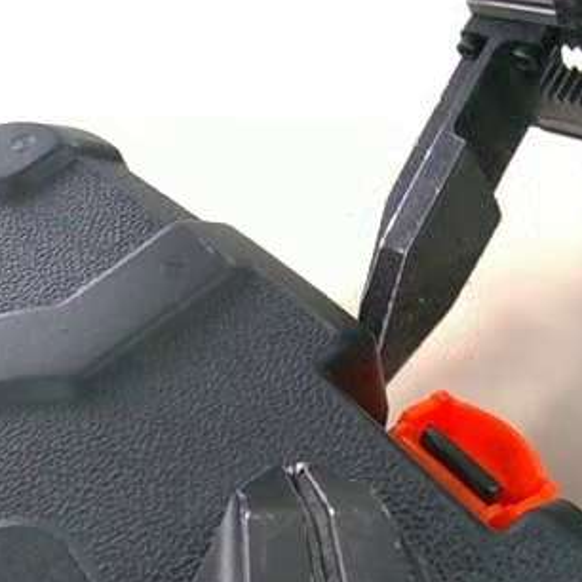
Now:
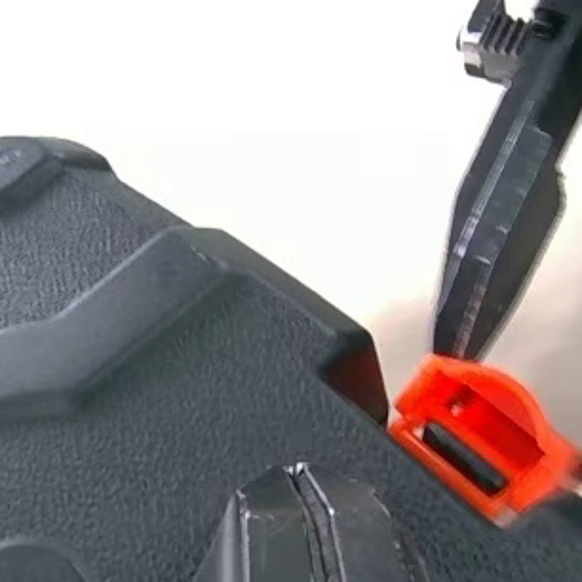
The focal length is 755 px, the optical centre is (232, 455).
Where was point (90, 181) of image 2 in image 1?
[102, 171]
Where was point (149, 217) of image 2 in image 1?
[159, 210]
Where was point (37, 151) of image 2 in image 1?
[51, 138]
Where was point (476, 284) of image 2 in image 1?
moved
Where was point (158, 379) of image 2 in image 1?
[161, 369]
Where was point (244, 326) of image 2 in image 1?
[249, 321]
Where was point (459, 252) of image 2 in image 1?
moved
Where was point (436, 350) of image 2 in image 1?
moved
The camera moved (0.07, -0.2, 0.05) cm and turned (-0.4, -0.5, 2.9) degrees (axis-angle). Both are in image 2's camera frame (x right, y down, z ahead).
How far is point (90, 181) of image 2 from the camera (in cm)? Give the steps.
Match in image 1: (102, 171)
Lens distortion: small
Without the rotation = (102, 171) rotated by (0.4, 0.5, -2.9) degrees = (94, 172)
Parallax in y = 172 - 181 = -9 px, too small to triangulate
Estimated depth ≈ 15.4 cm
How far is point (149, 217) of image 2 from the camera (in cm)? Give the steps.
Match in image 1: (159, 210)
Lens distortion: small
Without the rotation = (159, 210) rotated by (0.4, 0.5, -2.9) degrees = (153, 208)
Parallax in y = 208 - 217 = -9 px, too small to triangulate
Estimated depth ≈ 14.8 cm
